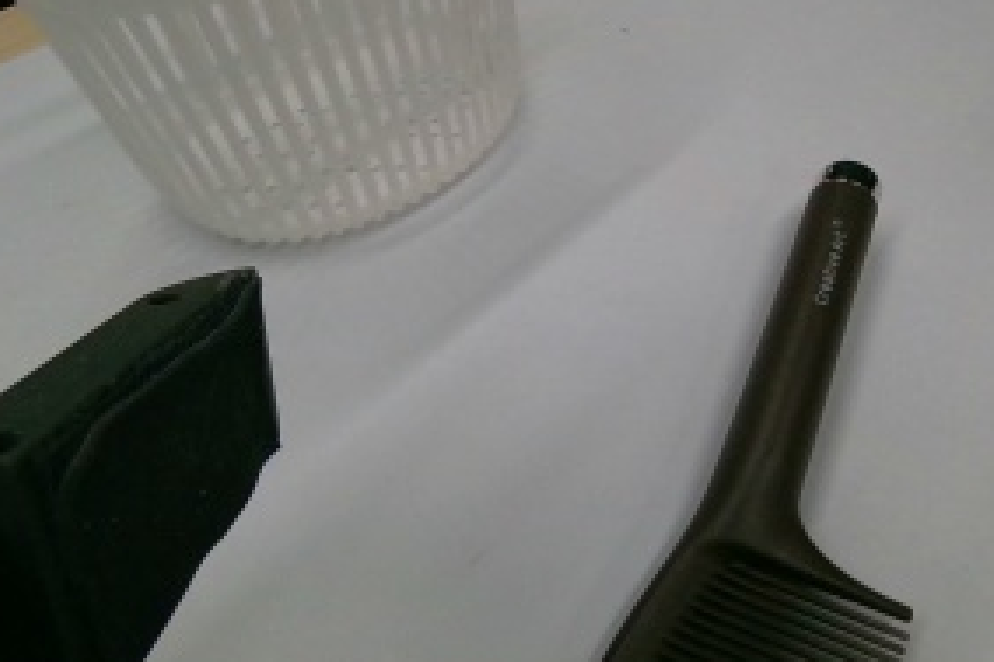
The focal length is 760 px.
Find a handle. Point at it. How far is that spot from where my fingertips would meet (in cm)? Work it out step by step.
Where the fingertips would meet: pixel (659, 308), depth ≈ 11.2 cm
Handle: pixel (754, 492), depth ≈ 15.7 cm
Forward = object depth - fingertip depth = 15.7 - 11.2 = 4.5 cm
Right of the fingertips ≈ 2.4 cm
Down from the fingertips ≈ 3.9 cm
Total distance = √(forward² + right² + down²) = √(4.5² + 2.4² + 3.9²) = 6.4 cm
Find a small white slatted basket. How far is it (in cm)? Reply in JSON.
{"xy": [274, 8], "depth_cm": 17.1}
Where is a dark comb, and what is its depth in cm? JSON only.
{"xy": [757, 635], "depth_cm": 14.3}
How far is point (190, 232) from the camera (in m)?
0.235
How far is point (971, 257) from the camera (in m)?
0.217
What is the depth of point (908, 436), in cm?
18.0
